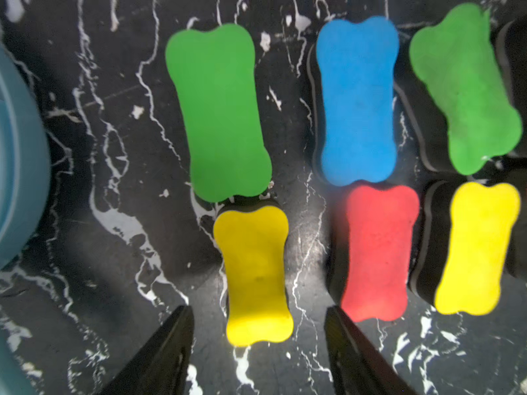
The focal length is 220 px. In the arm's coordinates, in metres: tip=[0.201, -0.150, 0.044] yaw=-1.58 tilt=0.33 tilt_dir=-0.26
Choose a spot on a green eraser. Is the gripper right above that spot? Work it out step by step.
Green eraser: at (209, 58)
Where the gripper would land: (257, 291)
Error right in the picture: about -0.021 m
Error up in the picture: about 0.105 m
Picture right, in the arm's axes = (cos(yaw), sin(yaw)) = (cos(-1.58), sin(-1.58)) = (-0.009, -1.000)
Picture up, in the arm's axes = (-sin(yaw), cos(yaw)) = (1.000, -0.009)
Move = error right * picture right + error up * picture up = -0.021 * (-0.009, -1.000) + 0.105 * (1.000, -0.009) = (0.105, 0.020) m
New position = tip + move = (0.201, -0.150) + (0.105, 0.020) = (0.306, -0.130) m
Length of the move = sqrt(0.105^2 + 0.020^2) = 0.107 m
Lined up (within 0.02 m)? 0.107 >= 0.02, so no
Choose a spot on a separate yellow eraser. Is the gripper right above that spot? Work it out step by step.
Separate yellow eraser: at (251, 233)
Where the gripper would land: (257, 291)
Error right in the picture: about -0.003 m
Error up in the picture: about 0.029 m
Picture right, in the arm's axes = (cos(yaw), sin(yaw)) = (cos(-1.58), sin(-1.58)) = (-0.009, -1.000)
Picture up, in the arm's axes = (-sin(yaw), cos(yaw)) = (1.000, -0.009)
Move = error right * picture right + error up * picture up = -0.003 * (-0.009, -1.000) + 0.029 * (1.000, -0.009) = (0.029, 0.003) m
New position = tip + move = (0.201, -0.150) + (0.029, 0.003) = (0.230, -0.147) m
Length of the move = sqrt(0.029^2 + 0.003^2) = 0.029 m
Lined up (within 0.02 m)? 0.029 >= 0.02, so no
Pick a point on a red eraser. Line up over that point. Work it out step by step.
Red eraser: at (382, 213)
Where the gripper would land: (257, 291)
Error right in the picture: about 0.065 m
Error up in the picture: about 0.038 m
Picture right, in the arm's axes = (cos(yaw), sin(yaw)) = (cos(-1.58), sin(-1.58)) = (-0.009, -1.000)
Picture up, in the arm's axes = (-sin(yaw), cos(yaw)) = (1.000, -0.009)
Move = error right * picture right + error up * picture up = 0.065 * (-0.009, -1.000) + 0.038 * (1.000, -0.009) = (0.037, -0.065) m
New position = tip + move = (0.201, -0.150) + (0.037, -0.065) = (0.238, -0.215) m
Length of the move = sqrt(0.037^2 + (-0.065)^2) = 0.075 m
Lined up before the move (within 0.02 m)? 0.075 >= 0.02, so no
